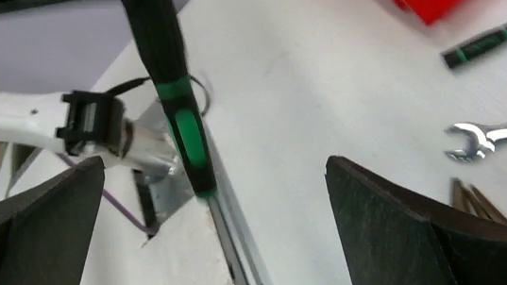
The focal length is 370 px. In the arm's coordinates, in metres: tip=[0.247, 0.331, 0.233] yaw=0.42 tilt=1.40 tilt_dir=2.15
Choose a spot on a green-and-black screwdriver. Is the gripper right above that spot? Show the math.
Green-and-black screwdriver: pixel (172, 98)
Where the gripper would land: (412, 238)
Gap right in the image ≈ 0.010 m (as if seen from straight overhead; perspective puts the point's pixel left of the landing spot)
Gap up in the image ≈ 0.014 m
Image right, in the arm's axes = (cos(yaw), sin(yaw)) = (cos(0.42), sin(0.42)) = (0.913, 0.408)
Image up, in the arm's axes = (-sin(yaw), cos(yaw)) = (-0.408, 0.913)
Move = gap right × image right + gap up × image up = 0.010 × (0.913, 0.408) + 0.014 × (-0.408, 0.913) = (0.003, 0.017) m
Target = tip + move = (0.247, 0.331) + (0.003, 0.017) = (0.250, 0.348) m
Length of the move = √(0.003² + 0.017²) = 0.017 m
Lined up (within 0.02 m)? 0.017 < 0.02, so yes
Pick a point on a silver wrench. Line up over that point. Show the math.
Silver wrench: pixel (481, 138)
Where the gripper would land: (412, 238)
Gap right in the image ≈ 0.071 m
Gap up in the image ≈ 0.068 m
Image right, in the arm's axes = (cos(yaw), sin(yaw)) = (cos(0.42), sin(0.42)) = (0.913, 0.408)
Image up, in the arm's axes = (-sin(yaw), cos(yaw)) = (-0.408, 0.913)
Move = gap right × image right + gap up × image up = 0.071 × (0.913, 0.408) + 0.068 × (-0.408, 0.913) = (0.037, 0.091) m
Target = tip + move = (0.247, 0.331) + (0.037, 0.091) = (0.284, 0.422) m
Length of the move = √(0.037² + 0.091²) = 0.098 m
Already lined up (within 0.02 m)? 0.098 ≥ 0.02, so no
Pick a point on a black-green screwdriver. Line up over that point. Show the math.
Black-green screwdriver: pixel (481, 45)
Where the gripper would land: (412, 238)
Gap right in the image ≈ 0.095 m
Gap up in the image ≈ 0.140 m
Image right, in the arm's axes = (cos(yaw), sin(yaw)) = (cos(0.42), sin(0.42)) = (0.913, 0.408)
Image up, in the arm's axes = (-sin(yaw), cos(yaw)) = (-0.408, 0.913)
Move = gap right × image right + gap up × image up = 0.095 × (0.913, 0.408) + 0.140 × (-0.408, 0.913) = (0.030, 0.167) m
Target = tip + move = (0.247, 0.331) + (0.030, 0.167) = (0.277, 0.498) m
Length of the move = √(0.030² + 0.167²) = 0.170 m
Already lined up (within 0.02 m)? 0.170 ≥ 0.02, so no
